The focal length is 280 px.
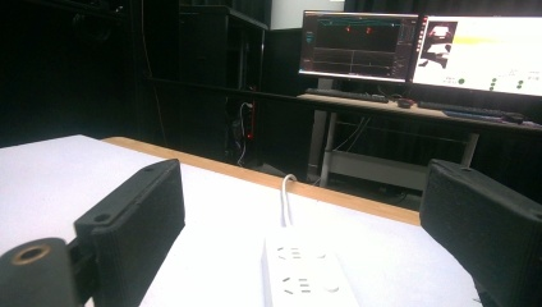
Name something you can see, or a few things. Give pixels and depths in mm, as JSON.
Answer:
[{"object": "power strip", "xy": [307, 275], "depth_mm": 244}]

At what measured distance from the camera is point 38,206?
0.363 meters

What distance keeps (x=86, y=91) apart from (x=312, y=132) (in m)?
1.422

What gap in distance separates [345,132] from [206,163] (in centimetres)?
167.5

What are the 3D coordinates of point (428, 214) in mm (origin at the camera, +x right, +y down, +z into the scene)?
(53, 20, 92)

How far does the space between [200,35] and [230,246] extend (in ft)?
5.320

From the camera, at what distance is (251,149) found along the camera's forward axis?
236.4 centimetres

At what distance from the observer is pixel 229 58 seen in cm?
195.5

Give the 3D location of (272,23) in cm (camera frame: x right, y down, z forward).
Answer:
(2.0, -113.0, 241.8)

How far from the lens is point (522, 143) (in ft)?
5.780

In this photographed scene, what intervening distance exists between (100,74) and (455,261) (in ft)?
4.776

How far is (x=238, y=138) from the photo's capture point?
2215mm

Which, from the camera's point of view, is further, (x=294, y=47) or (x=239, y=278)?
(x=294, y=47)

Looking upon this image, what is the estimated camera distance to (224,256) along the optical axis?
0.304 metres

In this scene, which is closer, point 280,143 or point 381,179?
point 381,179

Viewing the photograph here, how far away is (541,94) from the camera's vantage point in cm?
128.4

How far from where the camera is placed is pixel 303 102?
118.7 cm

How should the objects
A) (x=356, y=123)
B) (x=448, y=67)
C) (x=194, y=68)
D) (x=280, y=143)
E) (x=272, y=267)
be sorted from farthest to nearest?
(x=280, y=143)
(x=356, y=123)
(x=194, y=68)
(x=448, y=67)
(x=272, y=267)
